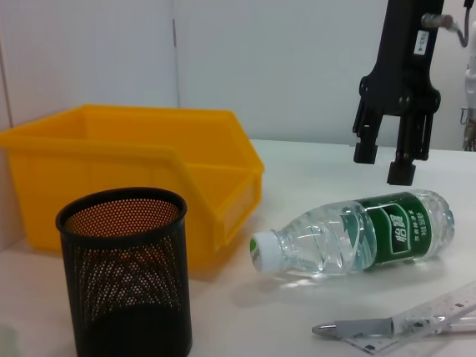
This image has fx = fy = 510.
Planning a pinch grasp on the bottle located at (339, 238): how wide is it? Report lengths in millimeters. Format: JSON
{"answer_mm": 58}
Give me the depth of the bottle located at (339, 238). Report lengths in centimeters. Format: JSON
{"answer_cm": 42.4}
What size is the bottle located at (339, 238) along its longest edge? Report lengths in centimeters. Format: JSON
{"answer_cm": 18.3}
